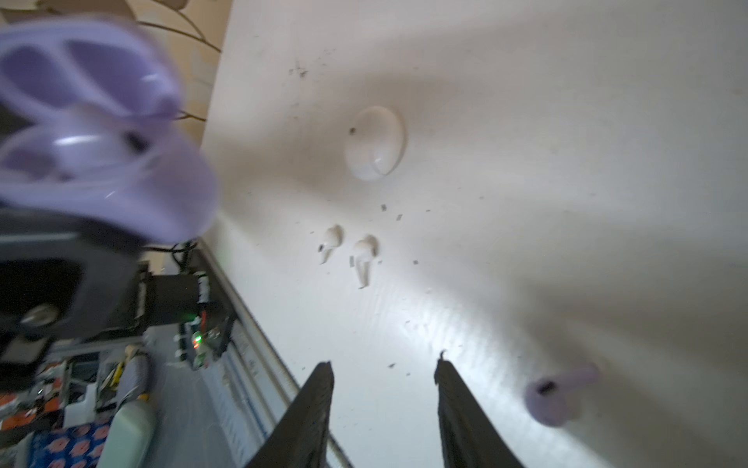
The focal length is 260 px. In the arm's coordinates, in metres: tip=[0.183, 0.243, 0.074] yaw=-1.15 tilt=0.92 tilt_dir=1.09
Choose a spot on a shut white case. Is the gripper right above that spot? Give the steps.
Shut white case: at (374, 143)
Spot straight below the gripper: (457, 343)
Gap right in the picture ≈ -0.039 m
Gap up in the picture ≈ 0.117 m
Picture right, in the arm's axes = (cos(yaw), sin(yaw)) = (cos(-1.15), sin(-1.15)) = (0.408, -0.913)
Picture up, in the arm's axes = (-sin(yaw), cos(yaw)) = (0.913, 0.408)
Move = gap right · picture right + gap up · picture up = -0.039 · (0.408, -0.913) + 0.117 · (0.913, 0.408) = (0.091, 0.083) m
Goal = tip + move = (0.183, 0.243) + (0.091, 0.083) = (0.274, 0.326) m
Length of the move = √(0.091² + 0.083²) = 0.123 m
Lined up (within 0.02 m)? 0.123 ≥ 0.02, so no
